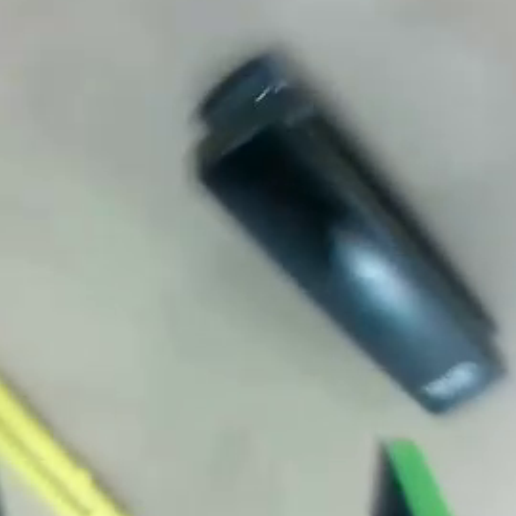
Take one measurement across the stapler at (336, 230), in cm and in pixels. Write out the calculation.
True span ≈ 12.3 cm
Opposite edges: (217, 84), (473, 398)
Span in pixels = √((473 − 217)² + (398 − 84)²) = 405 px
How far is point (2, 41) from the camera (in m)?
0.216
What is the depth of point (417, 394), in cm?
19.8
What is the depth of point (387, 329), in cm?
18.4
